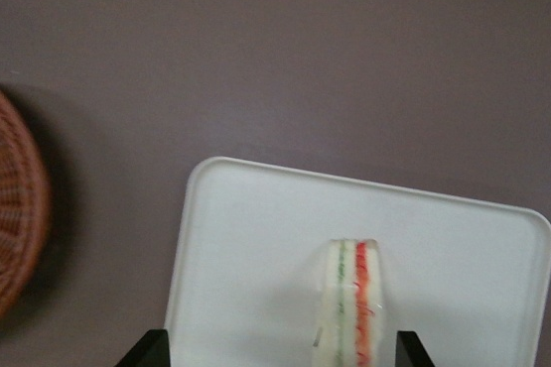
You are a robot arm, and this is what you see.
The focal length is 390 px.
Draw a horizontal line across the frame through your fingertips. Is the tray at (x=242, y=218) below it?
no
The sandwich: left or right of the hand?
right
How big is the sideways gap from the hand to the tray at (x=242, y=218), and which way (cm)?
left by 6.1
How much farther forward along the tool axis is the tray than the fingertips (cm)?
24.1
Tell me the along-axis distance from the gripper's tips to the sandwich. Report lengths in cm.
16.0
